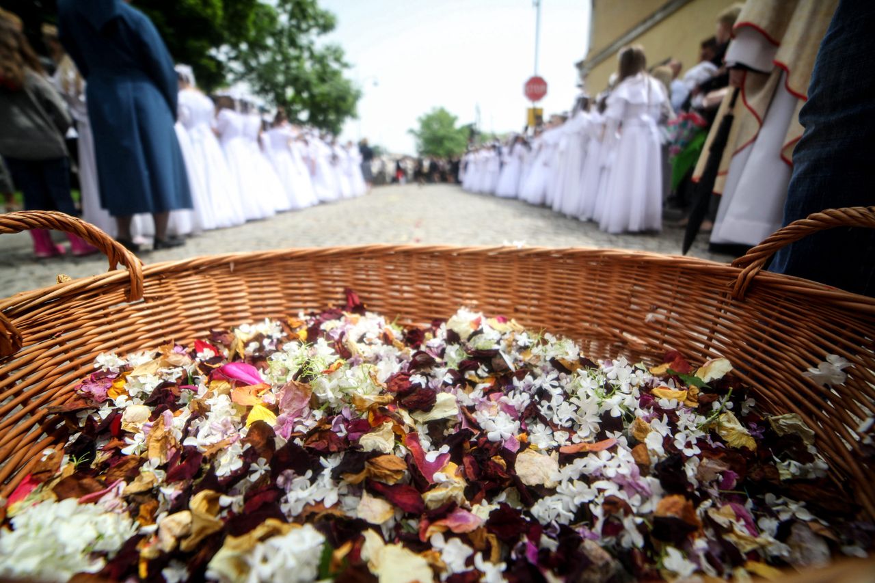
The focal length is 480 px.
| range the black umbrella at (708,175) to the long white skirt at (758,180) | 1.0 feet |
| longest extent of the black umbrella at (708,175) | 2.8 feet |
